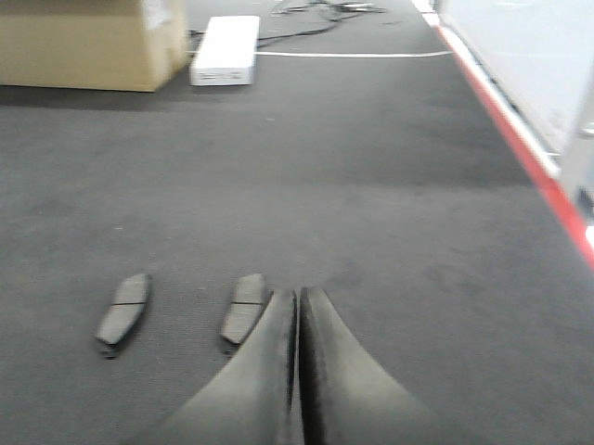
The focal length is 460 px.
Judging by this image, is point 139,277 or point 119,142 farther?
point 119,142

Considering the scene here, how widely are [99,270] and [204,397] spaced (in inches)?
21.33

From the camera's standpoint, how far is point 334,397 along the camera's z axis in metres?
0.071

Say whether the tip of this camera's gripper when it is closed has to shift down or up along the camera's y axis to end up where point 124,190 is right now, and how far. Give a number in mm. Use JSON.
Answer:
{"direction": "up", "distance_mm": 57}

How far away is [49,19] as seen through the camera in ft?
3.300

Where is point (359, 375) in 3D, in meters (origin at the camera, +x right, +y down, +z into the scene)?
(0.010, 0.028, 0.078)

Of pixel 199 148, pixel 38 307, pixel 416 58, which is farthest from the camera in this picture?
pixel 416 58

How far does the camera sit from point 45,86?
1109 millimetres

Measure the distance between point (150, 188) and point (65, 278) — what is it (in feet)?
0.684

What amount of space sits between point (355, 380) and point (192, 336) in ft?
1.396

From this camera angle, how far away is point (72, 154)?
2.687 feet

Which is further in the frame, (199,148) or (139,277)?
(199,148)

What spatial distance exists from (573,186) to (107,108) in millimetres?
902

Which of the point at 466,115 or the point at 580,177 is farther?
the point at 466,115

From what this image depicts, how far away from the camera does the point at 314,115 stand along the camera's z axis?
37.60 inches

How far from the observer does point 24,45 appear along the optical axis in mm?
1052

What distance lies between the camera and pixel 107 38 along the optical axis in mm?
1014

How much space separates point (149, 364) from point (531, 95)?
0.810 m

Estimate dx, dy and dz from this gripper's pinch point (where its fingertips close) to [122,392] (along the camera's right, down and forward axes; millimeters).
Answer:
(-160, 139, 300)

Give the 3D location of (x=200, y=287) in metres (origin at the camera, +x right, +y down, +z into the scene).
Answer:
(-0.112, 0.093, 0.531)

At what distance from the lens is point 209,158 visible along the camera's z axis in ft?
2.633

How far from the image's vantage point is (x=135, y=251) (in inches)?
23.12

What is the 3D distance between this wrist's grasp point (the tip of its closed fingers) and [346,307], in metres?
0.393

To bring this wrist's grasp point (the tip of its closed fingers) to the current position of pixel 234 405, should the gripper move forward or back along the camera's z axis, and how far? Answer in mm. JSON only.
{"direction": "back", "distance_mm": 53}

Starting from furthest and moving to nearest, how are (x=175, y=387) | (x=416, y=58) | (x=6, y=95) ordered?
1. (x=416, y=58)
2. (x=6, y=95)
3. (x=175, y=387)

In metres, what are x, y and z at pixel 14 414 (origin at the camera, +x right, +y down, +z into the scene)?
(-0.248, 0.182, 0.404)

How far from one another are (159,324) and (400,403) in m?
0.458
